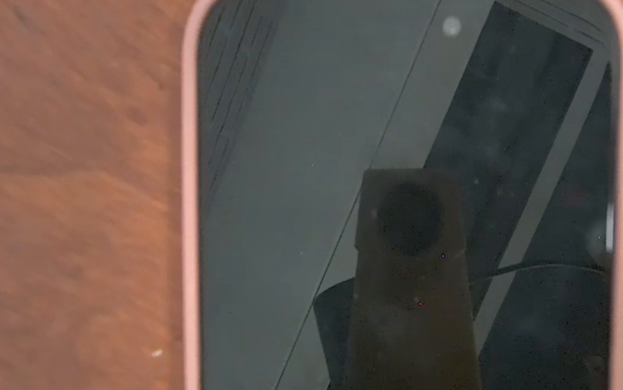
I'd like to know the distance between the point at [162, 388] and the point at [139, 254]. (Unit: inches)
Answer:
1.0
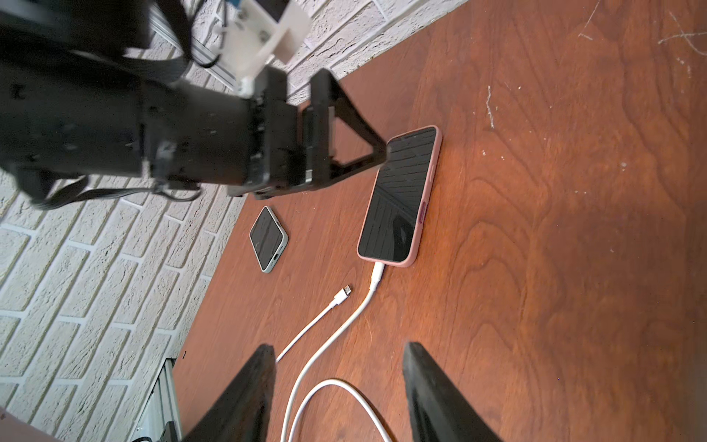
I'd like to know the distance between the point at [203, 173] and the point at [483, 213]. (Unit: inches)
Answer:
8.4
